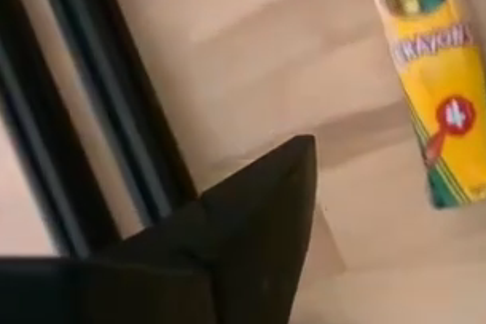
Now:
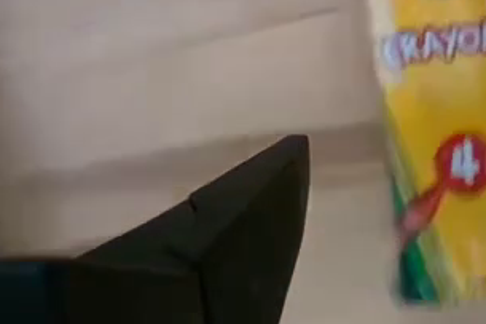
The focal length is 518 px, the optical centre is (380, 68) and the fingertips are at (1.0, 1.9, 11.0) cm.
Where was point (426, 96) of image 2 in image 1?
[424, 78]
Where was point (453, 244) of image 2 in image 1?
[457, 167]
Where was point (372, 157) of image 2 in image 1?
[407, 121]
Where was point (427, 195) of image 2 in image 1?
[434, 139]
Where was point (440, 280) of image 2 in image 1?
[456, 191]
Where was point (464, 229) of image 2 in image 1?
[462, 156]
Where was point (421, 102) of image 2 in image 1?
[421, 82]
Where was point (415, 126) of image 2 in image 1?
[420, 98]
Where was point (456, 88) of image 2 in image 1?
[441, 70]
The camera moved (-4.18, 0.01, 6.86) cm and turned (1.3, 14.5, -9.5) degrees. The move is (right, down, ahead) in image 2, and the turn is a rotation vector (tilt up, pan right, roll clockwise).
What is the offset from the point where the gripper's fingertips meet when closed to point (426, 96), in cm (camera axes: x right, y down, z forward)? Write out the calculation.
In image 1: (424, 78)
Lens distortion: small
Corrected for the turn = (424, 78) rotated by (-1.3, -14.5, 9.5) degrees = (289, 86)
Parallax in x = 289 − 426 = -137 px
Pixels from centre = 289 − 380 = -91 px
Depth = (focal length × move right − pixels from centre × move ahead) / parallax = (518 × (-4.18) − (-91) × 6.86) / (-137) = (-2165.24 − (-624.26)) / (-137) = -1540.98 / (-137) = 11.2 cm
Right of the camera = (x − centre x) × depth / focal length = (426 − 380) × 11.2 / 518 = 1.0 cm
Down from the camera = (y − centre y) × depth / focal length = (96 − 68) × 11.2 / 518 = 0.6 cm
From the fingertips = (right, down, depth) − fingertips = (1.0, 0.6, 11.2) − (1.0, 1.9, 11.0) = (0.0, -1.3, 0.2) cm
If I closed now, would that point be between the fingertips? maybe
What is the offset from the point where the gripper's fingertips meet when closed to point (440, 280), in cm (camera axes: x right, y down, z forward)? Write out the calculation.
In image 1: (456, 191)
Lens distortion: small
Corrected for the turn = (456, 191) rotated by (-1.3, -14.5, 9.5) degrees = (302, 204)
Parallax in x = 302 − 440 = -138 px
Pixels from centre = 302 − 380 = -78 px
Depth = (focal length × move right − pixels from centre × move ahead) / parallax = (518 × (-4.18) − (-78) × 6.86) / (-138) = (-2165.24 − (-535.08)) / (-138) = -1630.16 / (-138) = 11.8 cm
Right of the camera = (x − centre x) × depth / focal length = (440 − 380) × 11.8 / 518 = 1.4 cm
Down from the camera = (y − centre y) × depth / focal length = (280 − 68) × 11.8 / 518 = 4.8 cm
From the fingertips = (right, down, depth) − fingertips = (1.4, 4.8, 11.8) − (1.0, 1.9, 11.0) = (0.4, 2.9, 0.8) cm
If I closed now, would that point be between the fingertips? no
